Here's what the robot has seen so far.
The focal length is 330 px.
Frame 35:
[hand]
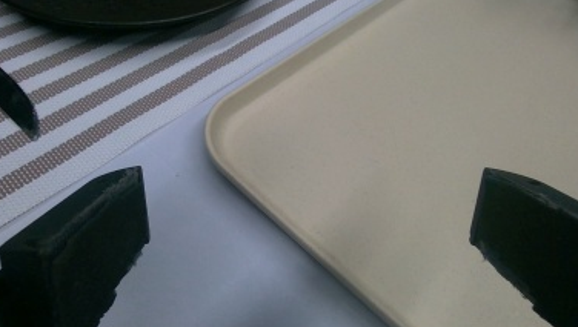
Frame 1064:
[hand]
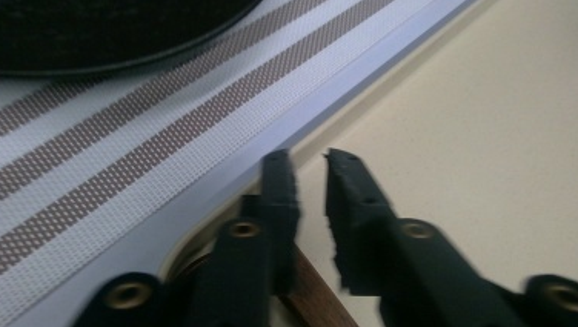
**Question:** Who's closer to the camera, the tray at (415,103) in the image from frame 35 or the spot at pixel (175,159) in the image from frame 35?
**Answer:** spot at pixel (175,159) in the image from frame 35

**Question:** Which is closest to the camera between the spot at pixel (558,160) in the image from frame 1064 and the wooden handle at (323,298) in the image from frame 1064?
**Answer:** wooden handle at (323,298) in the image from frame 1064

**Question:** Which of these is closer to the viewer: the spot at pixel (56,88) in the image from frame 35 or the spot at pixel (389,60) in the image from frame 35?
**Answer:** spot at pixel (56,88) in the image from frame 35

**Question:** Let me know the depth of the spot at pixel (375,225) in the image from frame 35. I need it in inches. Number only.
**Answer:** 6.5

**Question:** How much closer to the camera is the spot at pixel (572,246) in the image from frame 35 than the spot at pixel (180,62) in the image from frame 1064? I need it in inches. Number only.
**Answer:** 3.3

